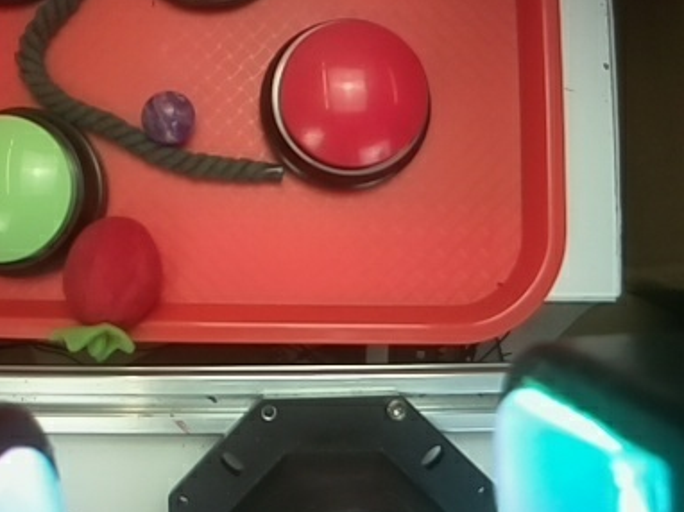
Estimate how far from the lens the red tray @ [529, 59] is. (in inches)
12.8 in
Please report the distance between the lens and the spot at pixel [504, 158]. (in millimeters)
328 mm
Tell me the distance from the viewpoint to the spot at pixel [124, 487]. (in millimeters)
290 mm
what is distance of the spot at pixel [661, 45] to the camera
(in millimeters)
359 mm
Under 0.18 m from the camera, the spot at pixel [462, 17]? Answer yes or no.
no
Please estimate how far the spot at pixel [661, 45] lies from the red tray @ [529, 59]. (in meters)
0.099 m
